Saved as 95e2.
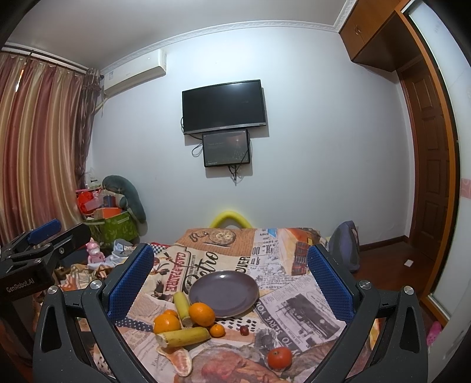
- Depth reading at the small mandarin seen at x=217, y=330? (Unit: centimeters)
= 31.2
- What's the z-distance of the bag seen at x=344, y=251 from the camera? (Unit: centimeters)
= 125.0
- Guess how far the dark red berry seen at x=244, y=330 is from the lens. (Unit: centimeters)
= 31.5
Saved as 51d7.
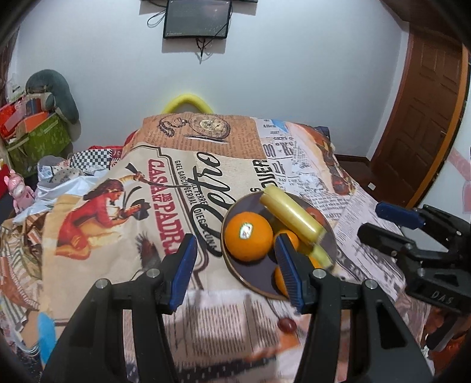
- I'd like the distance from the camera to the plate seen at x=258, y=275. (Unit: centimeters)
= 23.1
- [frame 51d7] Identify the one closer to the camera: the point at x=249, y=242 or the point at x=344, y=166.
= point at x=249, y=242
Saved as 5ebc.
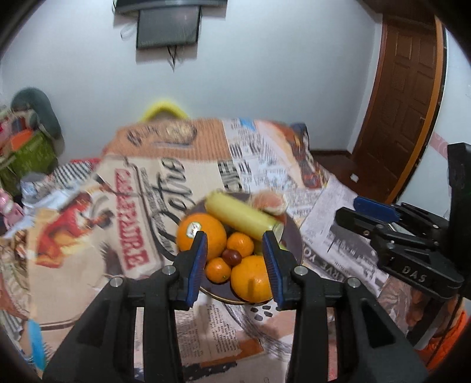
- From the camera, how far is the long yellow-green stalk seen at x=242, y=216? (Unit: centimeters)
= 22.7
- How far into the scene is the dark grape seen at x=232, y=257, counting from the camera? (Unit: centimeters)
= 20.6
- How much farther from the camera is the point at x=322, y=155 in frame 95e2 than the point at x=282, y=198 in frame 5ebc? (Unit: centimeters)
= 118.1
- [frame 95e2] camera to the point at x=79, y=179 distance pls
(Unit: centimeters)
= 156.7
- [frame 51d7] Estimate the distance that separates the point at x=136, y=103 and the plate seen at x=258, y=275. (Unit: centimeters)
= 129.0
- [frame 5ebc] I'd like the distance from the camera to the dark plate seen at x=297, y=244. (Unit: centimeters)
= 26.4
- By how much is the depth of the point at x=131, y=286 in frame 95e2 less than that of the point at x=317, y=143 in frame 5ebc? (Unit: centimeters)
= 168.1
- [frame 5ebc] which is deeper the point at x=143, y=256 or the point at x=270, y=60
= point at x=270, y=60
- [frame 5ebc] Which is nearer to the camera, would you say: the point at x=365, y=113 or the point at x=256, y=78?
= point at x=256, y=78
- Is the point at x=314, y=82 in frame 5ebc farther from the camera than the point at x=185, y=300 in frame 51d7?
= Yes.
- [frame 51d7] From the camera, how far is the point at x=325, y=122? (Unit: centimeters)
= 145.0
